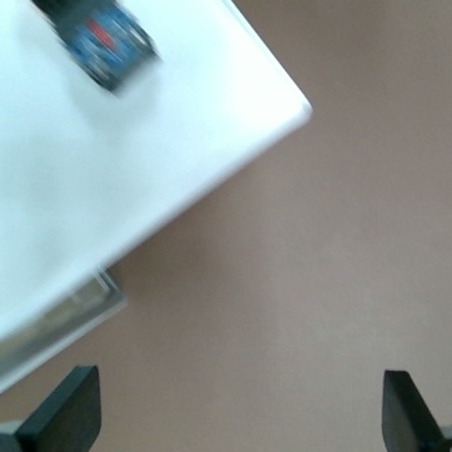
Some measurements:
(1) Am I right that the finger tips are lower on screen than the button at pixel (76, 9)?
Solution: Yes.
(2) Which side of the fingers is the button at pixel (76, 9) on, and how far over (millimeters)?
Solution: 86 millimeters left, roughly.
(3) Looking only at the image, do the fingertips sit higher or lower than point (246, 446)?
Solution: The fingertips are higher in the image.
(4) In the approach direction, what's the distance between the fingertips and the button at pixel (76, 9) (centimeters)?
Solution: 8.6 centimeters along the approach axis.
